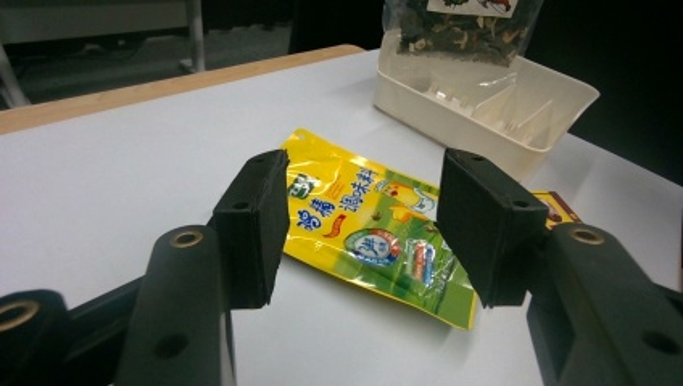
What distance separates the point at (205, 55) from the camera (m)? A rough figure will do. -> 1.96
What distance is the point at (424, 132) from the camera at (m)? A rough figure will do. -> 0.43
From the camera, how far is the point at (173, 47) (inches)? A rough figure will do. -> 79
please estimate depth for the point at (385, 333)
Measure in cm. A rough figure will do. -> 23
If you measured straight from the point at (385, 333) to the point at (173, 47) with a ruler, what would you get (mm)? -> 2257
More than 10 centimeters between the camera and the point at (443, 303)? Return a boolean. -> true
